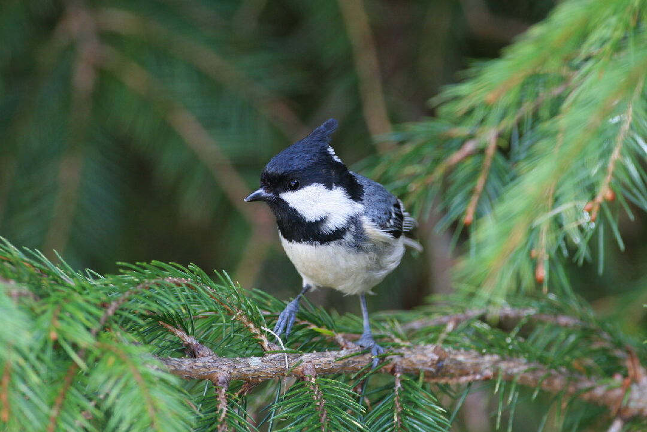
Prompt: The bird — depth, in millimetres? A rough figure will do.
Response: Looks like 339 mm.

Prompt: Determine whether the surface at (x=133, y=103) or the surface at (x=598, y=56) is closer to the camera.
Response: Going with the surface at (x=598, y=56).

Prompt: depth of the surface at (x=435, y=368)
Give it in millimetres. A rough figure will do.
Response: Depth: 281 mm.

Prompt: What's the camera's distance to the surface at (x=36, y=46), in millimetres? A rough figure will do.
Response: 385 mm, roughly.

Prompt: How long would a straight line from the surface at (x=36, y=46) to the bird at (x=333, y=225) be, in millimetres? A rough figure will do.
Response: About 158 mm.

Prompt: What's the spatial distance between the surface at (x=598, y=56) and the surface at (x=435, y=368), in millimetres? A rough figure will do.
Response: Looks like 109 mm.

